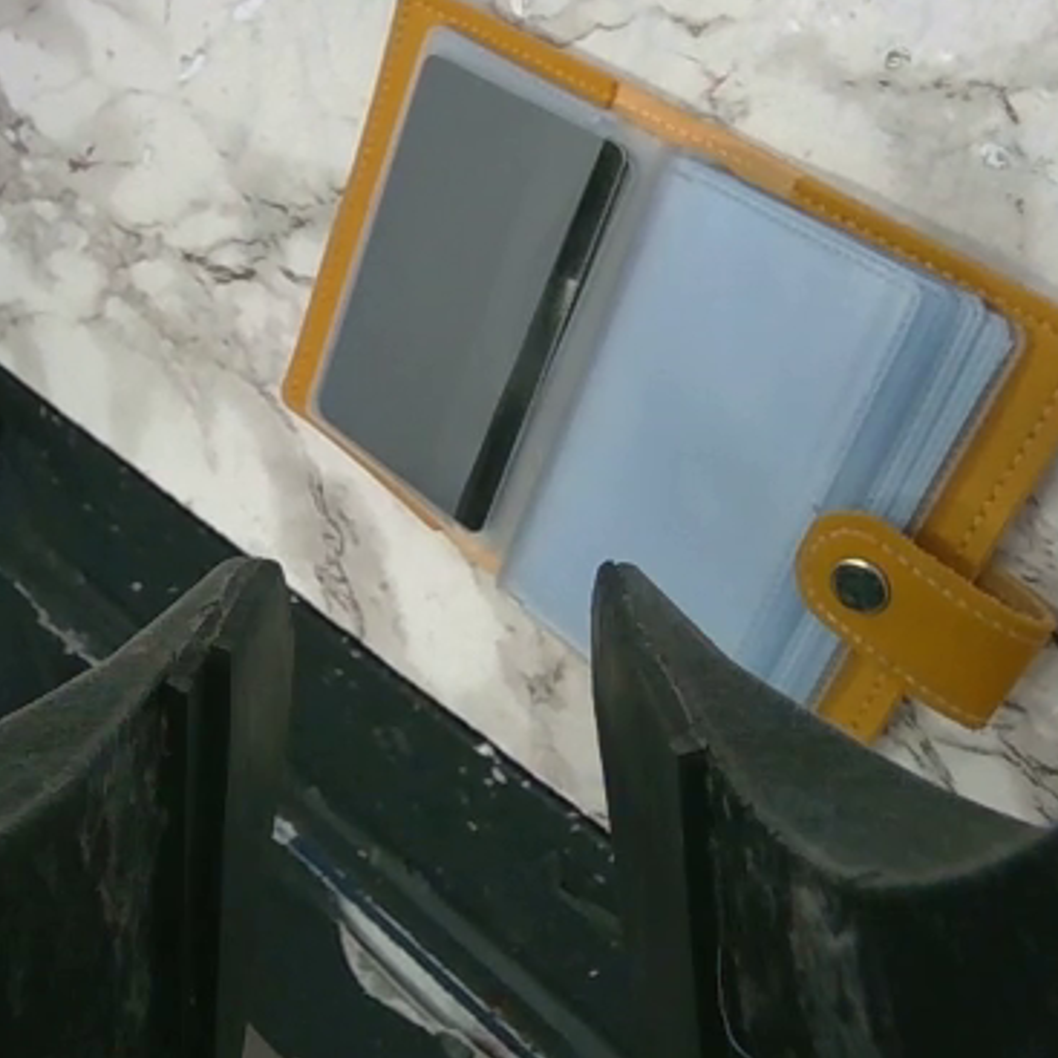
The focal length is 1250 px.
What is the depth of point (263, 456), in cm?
32.0
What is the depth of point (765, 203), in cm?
21.0
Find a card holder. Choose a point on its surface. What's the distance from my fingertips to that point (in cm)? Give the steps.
Where the fingertips would meet: pixel (436, 591), depth ≈ 14.9 cm
Card holder: pixel (664, 367), depth ≈ 22.3 cm
Forward = object depth − fingertip depth = 22.3 − 14.9 = 7.4 cm
Right of the fingertips ≈ 3.8 cm
Down from the fingertips ≈ -3.0 cm
Straight-line distance = √(forward² + right² + down²) = √(7.4² + 3.8² + (-3.0)²) = 8.8 cm
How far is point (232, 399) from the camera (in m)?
0.33
